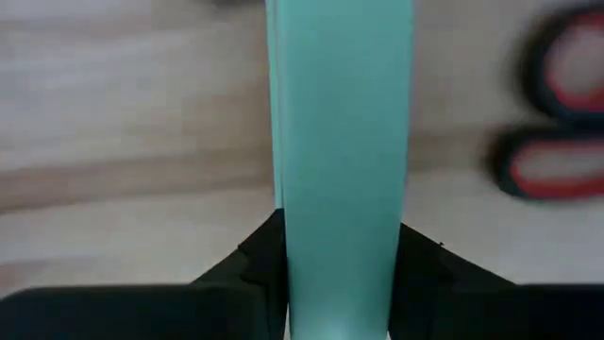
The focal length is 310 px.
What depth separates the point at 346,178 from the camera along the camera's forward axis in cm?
7.2

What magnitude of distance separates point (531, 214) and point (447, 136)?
63mm

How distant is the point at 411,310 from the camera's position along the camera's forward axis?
0.235ft

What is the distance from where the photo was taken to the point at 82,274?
6.52 inches

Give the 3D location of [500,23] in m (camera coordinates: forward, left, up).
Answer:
(0.114, -0.074, 0.057)

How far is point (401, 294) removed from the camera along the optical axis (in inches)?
3.01

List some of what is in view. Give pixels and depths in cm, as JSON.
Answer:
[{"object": "teal block", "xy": [343, 143], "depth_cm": 7.0}]

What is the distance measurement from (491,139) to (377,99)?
0.092 m

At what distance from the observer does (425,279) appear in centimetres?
6.5

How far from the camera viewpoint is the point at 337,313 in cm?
8.2

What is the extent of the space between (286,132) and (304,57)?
17mm

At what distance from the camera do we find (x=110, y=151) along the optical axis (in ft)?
0.450

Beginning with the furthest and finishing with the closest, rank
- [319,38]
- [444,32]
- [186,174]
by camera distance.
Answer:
1. [186,174]
2. [444,32]
3. [319,38]

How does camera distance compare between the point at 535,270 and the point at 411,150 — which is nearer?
the point at 411,150

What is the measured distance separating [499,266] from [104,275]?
21.5 centimetres

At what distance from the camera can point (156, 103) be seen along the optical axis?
0.129 m

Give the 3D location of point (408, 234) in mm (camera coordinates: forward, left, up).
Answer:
(82, -28, -16)

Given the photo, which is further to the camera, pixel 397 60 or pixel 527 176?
pixel 527 176
